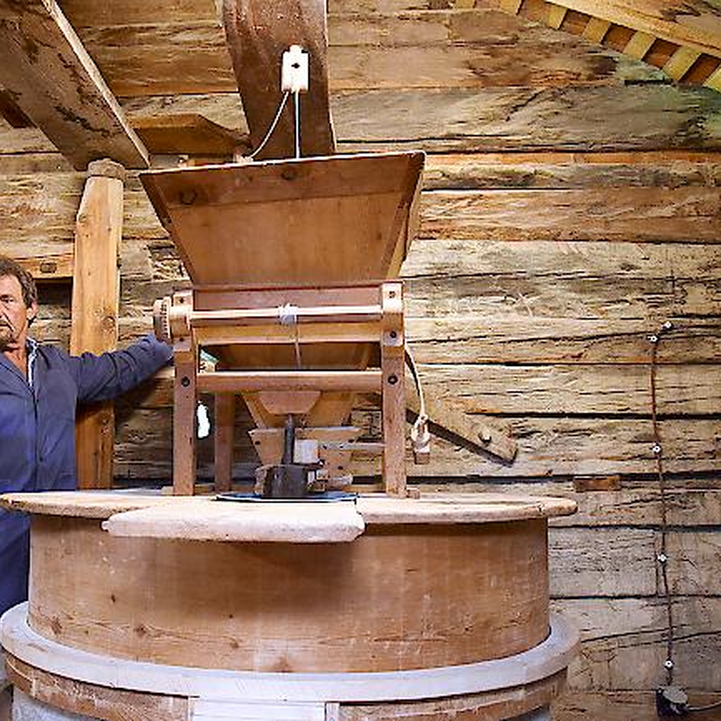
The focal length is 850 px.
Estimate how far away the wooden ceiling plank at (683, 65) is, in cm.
345.5
